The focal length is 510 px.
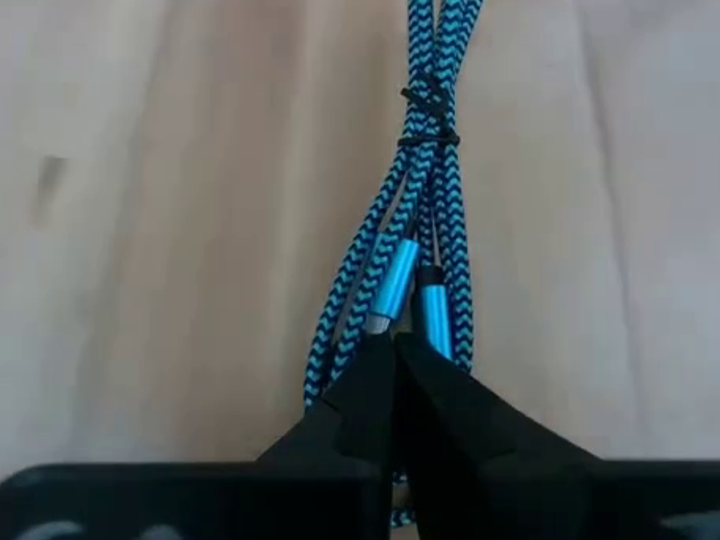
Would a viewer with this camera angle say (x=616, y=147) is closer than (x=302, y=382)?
No

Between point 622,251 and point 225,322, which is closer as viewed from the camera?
point 225,322

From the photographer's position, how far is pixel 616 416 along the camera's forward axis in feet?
0.34

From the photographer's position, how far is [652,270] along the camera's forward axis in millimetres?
117

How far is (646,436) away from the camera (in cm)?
10.5

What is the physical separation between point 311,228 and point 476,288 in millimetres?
36

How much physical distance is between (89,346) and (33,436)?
0.02m

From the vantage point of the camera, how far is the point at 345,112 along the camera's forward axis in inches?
4.32

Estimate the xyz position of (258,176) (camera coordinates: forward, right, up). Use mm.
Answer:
(101, -20, 19)

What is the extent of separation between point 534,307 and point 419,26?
0.221 ft

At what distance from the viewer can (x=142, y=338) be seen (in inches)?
3.44

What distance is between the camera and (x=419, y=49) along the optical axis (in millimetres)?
114

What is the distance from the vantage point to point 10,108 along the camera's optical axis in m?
0.09

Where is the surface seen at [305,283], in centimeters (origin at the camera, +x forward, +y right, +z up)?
(9.7, -1.0, -0.3)

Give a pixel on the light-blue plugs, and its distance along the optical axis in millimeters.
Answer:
(392, 299), 98 millimeters

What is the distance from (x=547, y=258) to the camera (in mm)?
111

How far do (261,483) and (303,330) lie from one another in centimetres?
6.1
